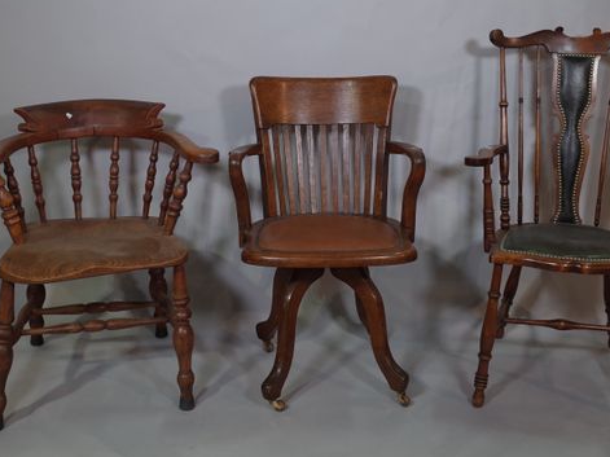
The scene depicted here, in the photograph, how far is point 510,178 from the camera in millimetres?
2919

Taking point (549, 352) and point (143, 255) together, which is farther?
point (549, 352)

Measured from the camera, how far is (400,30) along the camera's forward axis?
9.29ft

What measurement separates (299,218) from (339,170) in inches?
17.5

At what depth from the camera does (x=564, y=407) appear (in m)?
2.45

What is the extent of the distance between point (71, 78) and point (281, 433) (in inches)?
59.9

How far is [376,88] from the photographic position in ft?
8.70

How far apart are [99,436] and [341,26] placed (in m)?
1.64

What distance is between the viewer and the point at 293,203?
9.29ft

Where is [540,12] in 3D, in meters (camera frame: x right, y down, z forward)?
(0.86, -0.79, 2.78)

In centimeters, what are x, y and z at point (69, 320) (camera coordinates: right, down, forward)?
(-92, 36, 307)

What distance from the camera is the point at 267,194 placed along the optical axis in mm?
2658

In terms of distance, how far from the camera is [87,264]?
2252 mm

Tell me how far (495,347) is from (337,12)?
1.38m

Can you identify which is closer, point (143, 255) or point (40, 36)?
point (143, 255)

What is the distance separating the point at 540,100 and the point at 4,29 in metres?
1.95

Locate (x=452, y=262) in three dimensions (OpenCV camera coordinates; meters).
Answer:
(0.59, 0.13, 3.05)

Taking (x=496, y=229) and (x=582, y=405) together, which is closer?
(x=582, y=405)

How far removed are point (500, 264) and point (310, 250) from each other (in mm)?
585

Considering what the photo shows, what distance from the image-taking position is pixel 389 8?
2.81 m

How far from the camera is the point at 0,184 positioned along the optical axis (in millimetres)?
2245
